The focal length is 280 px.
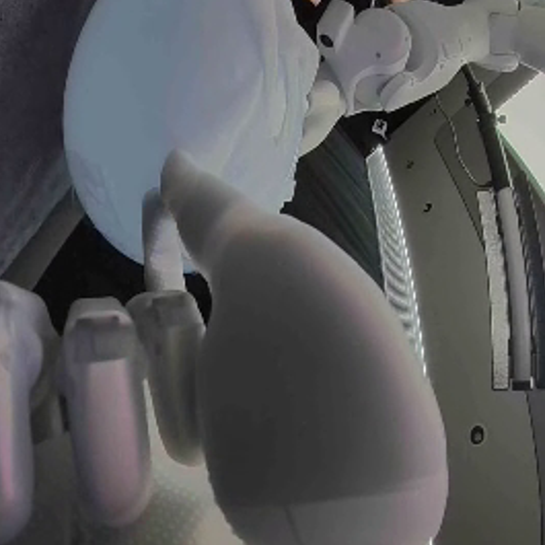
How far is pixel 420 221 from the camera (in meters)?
1.77

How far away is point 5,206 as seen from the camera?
0.424 ft

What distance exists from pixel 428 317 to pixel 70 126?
1691mm

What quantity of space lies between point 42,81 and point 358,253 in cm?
173.0

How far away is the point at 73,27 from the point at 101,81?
0.161 feet

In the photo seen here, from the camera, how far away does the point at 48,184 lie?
183 mm

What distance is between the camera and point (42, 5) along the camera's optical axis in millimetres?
77

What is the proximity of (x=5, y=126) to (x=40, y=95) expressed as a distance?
0.099 ft

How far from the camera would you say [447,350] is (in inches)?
50.45

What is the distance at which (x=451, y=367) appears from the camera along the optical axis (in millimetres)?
1228

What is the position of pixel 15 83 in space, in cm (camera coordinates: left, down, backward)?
(13.0, -8.2, -8.9)

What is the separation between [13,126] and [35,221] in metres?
0.12

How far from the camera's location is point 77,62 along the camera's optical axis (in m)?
0.10

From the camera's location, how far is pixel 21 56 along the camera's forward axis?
0.08m

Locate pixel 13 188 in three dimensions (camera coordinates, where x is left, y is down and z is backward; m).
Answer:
(0.175, -0.048, -0.131)

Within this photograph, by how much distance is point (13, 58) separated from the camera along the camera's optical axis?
0.08 meters

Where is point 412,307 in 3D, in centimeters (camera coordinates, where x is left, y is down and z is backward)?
(-84.4, 16.4, -157.0)
